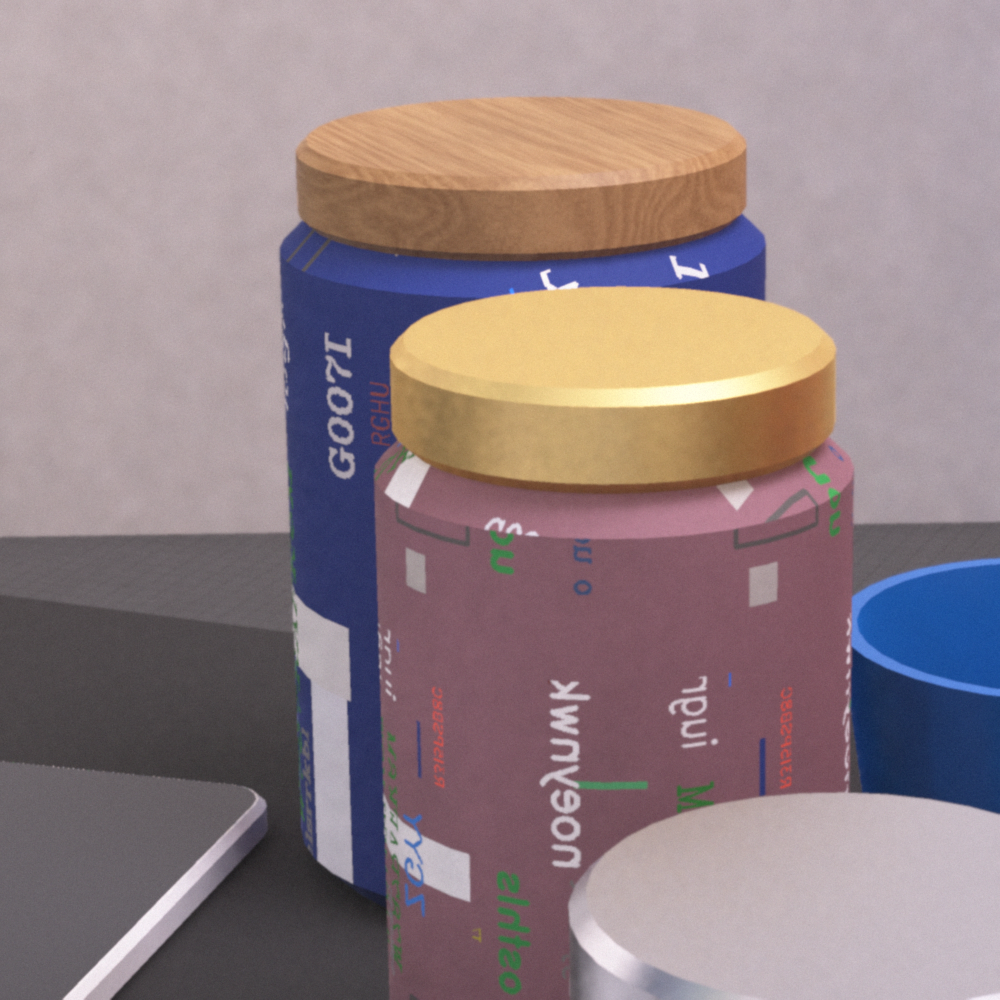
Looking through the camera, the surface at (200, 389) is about 3.65 m away.
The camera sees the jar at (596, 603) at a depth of 0.45 m.
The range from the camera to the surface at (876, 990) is 0.35 m.
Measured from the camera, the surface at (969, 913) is 0.36 m away.
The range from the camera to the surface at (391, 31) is 3.53 m.
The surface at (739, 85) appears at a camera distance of 3.55 m.
